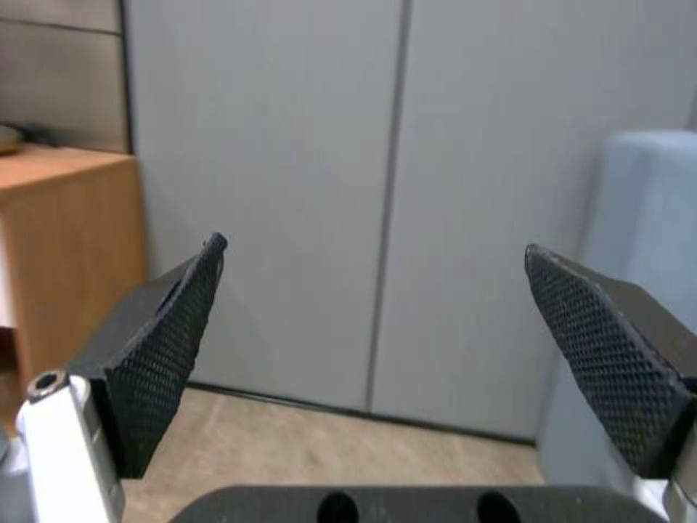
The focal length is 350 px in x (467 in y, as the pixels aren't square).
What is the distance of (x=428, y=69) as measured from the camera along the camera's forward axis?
68.5 centimetres

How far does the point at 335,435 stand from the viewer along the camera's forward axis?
82.5cm

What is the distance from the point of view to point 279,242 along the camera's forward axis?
31.12 inches

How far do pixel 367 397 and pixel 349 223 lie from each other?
330 millimetres

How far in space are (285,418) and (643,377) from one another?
84.7 cm

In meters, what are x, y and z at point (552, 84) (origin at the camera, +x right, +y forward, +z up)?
(0.388, 0.670, 0.256)

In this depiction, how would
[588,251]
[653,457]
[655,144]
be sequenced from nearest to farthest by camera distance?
[653,457] < [655,144] < [588,251]

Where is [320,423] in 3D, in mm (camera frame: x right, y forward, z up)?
(-69, 850, -289)

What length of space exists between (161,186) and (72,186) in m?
0.20

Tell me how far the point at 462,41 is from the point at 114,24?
698 mm

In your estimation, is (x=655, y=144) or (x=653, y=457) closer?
(x=653, y=457)

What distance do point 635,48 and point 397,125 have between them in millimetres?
446

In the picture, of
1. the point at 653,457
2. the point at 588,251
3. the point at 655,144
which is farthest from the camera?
the point at 588,251

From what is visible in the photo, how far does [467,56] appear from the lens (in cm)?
67.3

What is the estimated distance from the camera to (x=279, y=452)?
766 millimetres

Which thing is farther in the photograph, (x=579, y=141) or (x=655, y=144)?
(x=579, y=141)

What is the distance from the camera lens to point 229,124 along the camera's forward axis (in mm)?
740

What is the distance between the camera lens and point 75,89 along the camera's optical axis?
2.445 feet

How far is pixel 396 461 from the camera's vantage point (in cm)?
78.1

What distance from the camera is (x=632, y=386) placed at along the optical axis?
77 mm

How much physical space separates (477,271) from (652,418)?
0.73 m

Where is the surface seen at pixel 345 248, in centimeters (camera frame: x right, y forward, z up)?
(-0.8, 78.3, 2.4)
